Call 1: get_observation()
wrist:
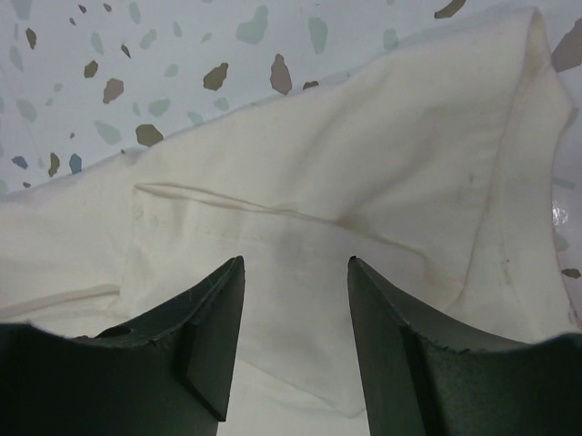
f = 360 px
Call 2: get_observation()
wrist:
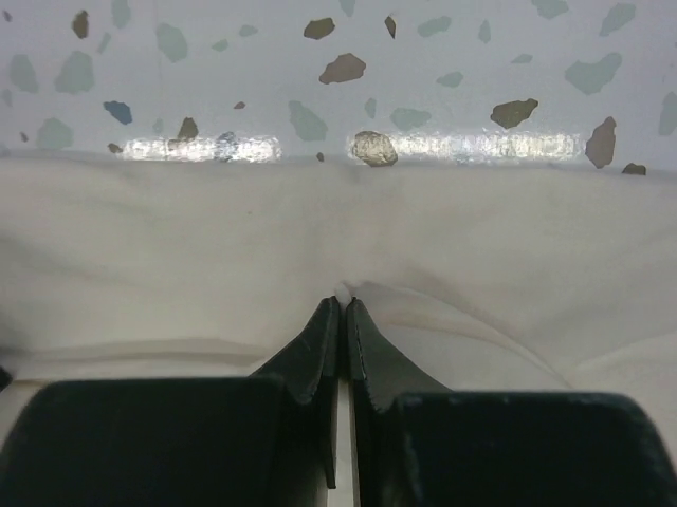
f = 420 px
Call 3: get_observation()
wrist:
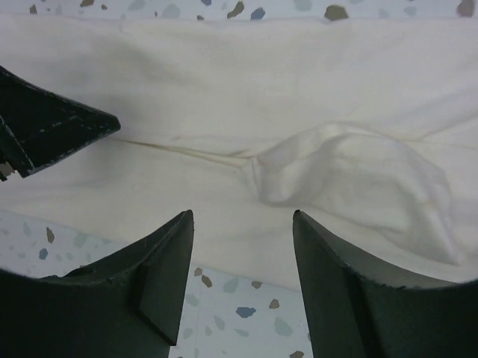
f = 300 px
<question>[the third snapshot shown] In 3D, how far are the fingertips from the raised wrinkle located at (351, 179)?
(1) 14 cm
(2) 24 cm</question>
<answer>1</answer>
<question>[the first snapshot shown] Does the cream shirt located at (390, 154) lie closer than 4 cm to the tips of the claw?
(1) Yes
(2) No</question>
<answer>2</answer>
